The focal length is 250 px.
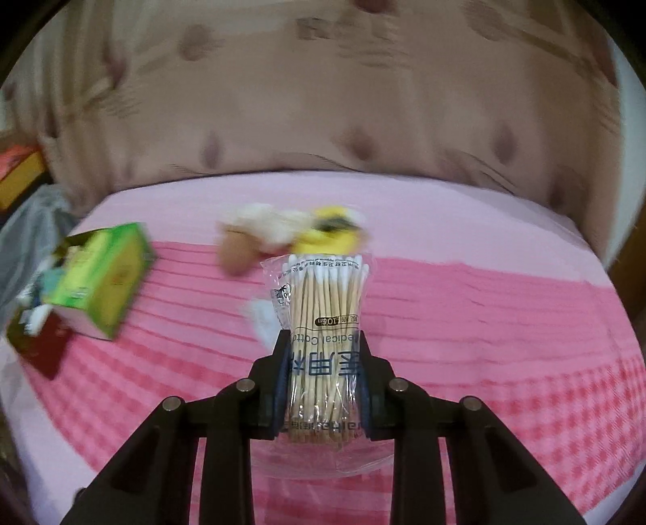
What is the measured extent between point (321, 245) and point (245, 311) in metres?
0.096

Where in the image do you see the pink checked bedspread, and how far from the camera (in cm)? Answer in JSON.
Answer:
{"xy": [485, 323], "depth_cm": 18.4}

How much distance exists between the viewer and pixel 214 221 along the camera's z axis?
12.94 inches

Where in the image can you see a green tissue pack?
[105, 279]

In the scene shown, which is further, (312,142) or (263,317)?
(312,142)

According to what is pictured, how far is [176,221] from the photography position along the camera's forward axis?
341 millimetres

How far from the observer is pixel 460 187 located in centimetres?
35.9

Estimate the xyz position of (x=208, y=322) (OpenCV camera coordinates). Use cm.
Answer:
(-10.4, 4.6, 20.8)

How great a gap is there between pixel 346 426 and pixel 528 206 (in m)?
0.474

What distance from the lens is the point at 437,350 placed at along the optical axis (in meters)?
0.174

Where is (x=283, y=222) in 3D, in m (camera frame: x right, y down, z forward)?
(-0.040, -0.051, 0.253)

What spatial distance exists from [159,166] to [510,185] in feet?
2.428

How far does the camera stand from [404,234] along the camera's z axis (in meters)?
0.276

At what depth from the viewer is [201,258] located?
272 mm

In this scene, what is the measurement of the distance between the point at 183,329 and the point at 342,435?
0.585 feet

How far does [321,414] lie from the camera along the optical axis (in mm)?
90

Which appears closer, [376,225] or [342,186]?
[376,225]

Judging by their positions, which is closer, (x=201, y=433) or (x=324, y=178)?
(x=201, y=433)

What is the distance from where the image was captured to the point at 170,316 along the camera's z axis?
21.0 centimetres
